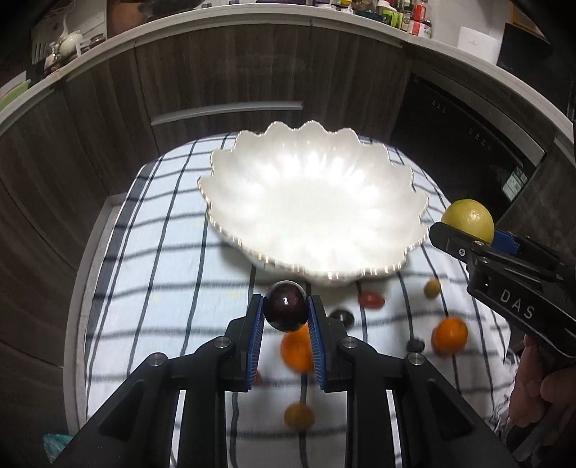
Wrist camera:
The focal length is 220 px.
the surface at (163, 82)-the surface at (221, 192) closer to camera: the surface at (221, 192)
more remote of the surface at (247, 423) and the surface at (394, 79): the surface at (394, 79)
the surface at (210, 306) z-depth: 21.4 centimeters
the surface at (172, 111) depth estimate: 62.1 centimeters
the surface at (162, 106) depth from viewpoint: 59.1 centimeters
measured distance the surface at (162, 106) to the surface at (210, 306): 77.3 centimeters
